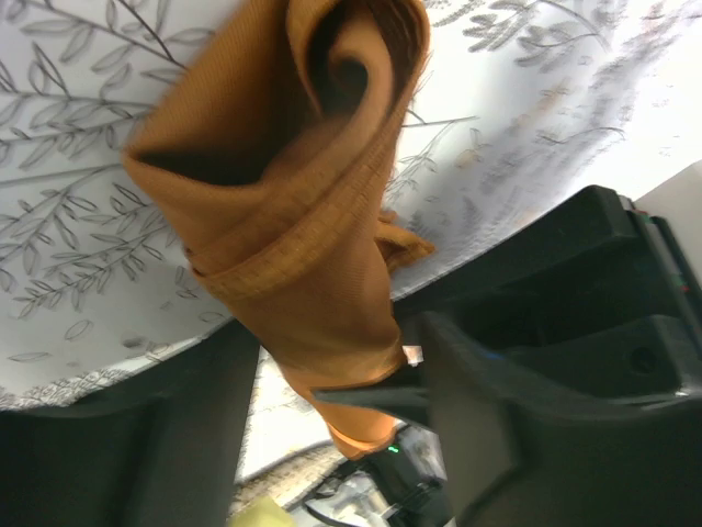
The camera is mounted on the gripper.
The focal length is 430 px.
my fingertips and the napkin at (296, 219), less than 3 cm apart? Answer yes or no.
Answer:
no
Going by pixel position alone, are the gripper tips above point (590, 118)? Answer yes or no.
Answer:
no
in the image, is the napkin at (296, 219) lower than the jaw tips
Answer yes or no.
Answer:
no
